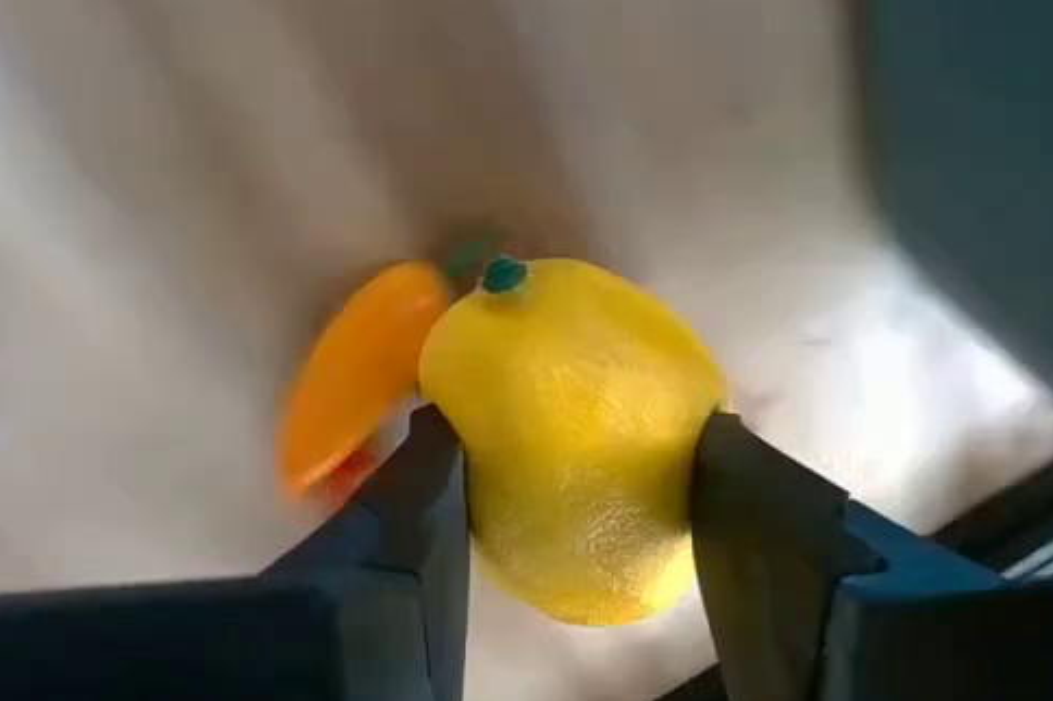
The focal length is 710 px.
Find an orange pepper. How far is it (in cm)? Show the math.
Location: (355, 382)
Edge pixels: (280, 469), (438, 272)
Span in pixels = sqrt((438 - 280)^2 + (469 - 272)^2) = 253 px
Actual span: about 4.3 cm
Distance = focal length * actual span / span in pixels = 710 * 4.3 / 253 = 12.1 cm
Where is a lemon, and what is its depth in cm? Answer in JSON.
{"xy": [573, 382], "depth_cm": 9.3}
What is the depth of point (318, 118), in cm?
10.3
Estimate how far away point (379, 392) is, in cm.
11.3
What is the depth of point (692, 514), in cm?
9.6
